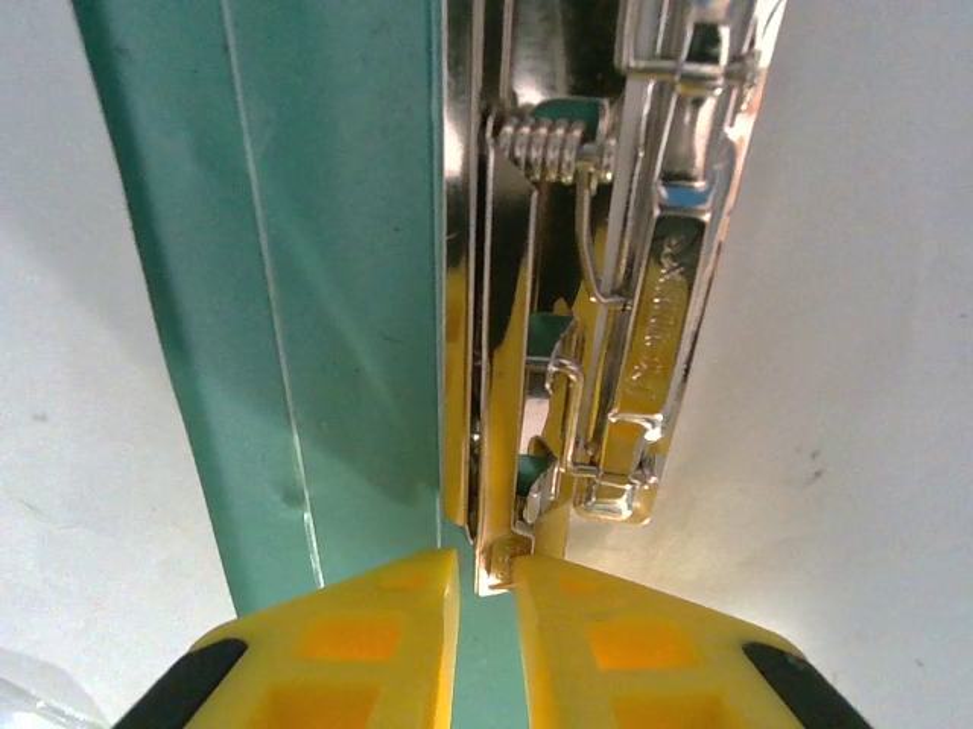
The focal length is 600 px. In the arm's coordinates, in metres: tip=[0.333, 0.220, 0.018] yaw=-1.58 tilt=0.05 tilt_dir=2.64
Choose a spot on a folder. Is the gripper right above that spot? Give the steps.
Folder: at (351, 258)
Going straight down, the gripper lands at: (492, 577)
Error right in the image ≈ -0.016 m
Error up in the image ≈ 0.052 m
Image right, in the arm's axes = (cos(yaw), sin(yaw)) = (cos(-1.58), sin(-1.58)) = (-0.009, -1.000)
Image up, in the arm's axes = (-sin(yaw), cos(yaw)) = (1.000, -0.009)
Move = error right × image right + error up × image up = -0.016 × (-0.009, -1.000) + 0.052 × (1.000, -0.009) = (0.052, 0.016) m
New position = tip + move = (0.333, 0.220) + (0.052, 0.016) = (0.385, 0.236) m
Length of the move = √(0.052² + 0.016²) = 0.054 m
Lined up (within 0.02 m)? 0.054 ≥ 0.02, so no
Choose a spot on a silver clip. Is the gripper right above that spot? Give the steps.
Silver clip: at (608, 304)
Going straight down, the gripper lands at: (492, 577)
Error right in the image ≈ 0.014 m
Error up in the image ≈ 0.047 m
Image right, in the arm's axes = (cos(yaw), sin(yaw)) = (cos(-1.58), sin(-1.58)) = (-0.009, -1.000)
Image up, in the arm's axes = (-sin(yaw), cos(yaw)) = (1.000, -0.009)
Move = error right × image right + error up × image up = 0.014 × (-0.009, -1.000) + 0.047 × (1.000, -0.009) = (0.047, -0.014) m
New position = tip + move = (0.333, 0.220) + (0.047, -0.014) = (0.380, 0.206) m
Length of the move = √(0.047² + (-0.014)²) = 0.049 m
Lined up (within 0.02 m)? 0.049 ≥ 0.02, so no
